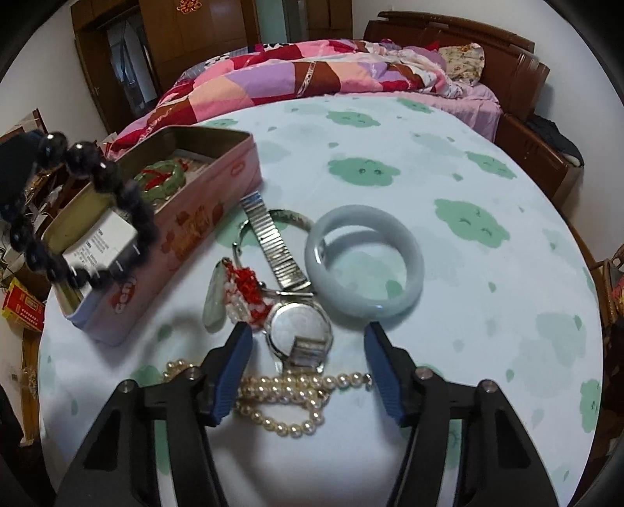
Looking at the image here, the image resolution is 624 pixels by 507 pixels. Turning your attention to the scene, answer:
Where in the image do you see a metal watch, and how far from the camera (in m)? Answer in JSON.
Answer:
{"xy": [298, 332], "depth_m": 0.118}

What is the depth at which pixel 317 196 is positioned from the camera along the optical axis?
7.27 inches

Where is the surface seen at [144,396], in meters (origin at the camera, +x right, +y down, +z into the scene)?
(-0.059, 0.047, 0.063)

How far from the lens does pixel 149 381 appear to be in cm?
11.0

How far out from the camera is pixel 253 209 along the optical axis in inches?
6.43

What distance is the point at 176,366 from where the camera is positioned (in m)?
0.105

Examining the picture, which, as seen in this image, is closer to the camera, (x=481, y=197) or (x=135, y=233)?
(x=135, y=233)

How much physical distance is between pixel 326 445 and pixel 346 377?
0.036 meters

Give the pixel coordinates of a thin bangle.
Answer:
[288, 218]

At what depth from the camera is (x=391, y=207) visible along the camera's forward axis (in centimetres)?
17.1

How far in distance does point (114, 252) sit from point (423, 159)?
0.255 meters

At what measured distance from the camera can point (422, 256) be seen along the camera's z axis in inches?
5.17

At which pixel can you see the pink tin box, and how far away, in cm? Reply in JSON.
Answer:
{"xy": [187, 233], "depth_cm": 15.1}

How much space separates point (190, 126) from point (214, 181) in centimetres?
11.4

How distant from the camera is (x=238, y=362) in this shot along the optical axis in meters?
0.094

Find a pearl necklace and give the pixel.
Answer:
[281, 394]

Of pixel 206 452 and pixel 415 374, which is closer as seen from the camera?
pixel 206 452

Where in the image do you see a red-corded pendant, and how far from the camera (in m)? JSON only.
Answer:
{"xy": [230, 296], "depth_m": 0.135}

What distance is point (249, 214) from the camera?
0.165 m

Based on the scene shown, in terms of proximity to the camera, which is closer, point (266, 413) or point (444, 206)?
point (266, 413)

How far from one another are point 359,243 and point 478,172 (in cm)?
17.0

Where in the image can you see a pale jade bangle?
(364, 259)

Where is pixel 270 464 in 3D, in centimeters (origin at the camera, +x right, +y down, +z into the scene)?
(-1.6, 9.6, 8.5)
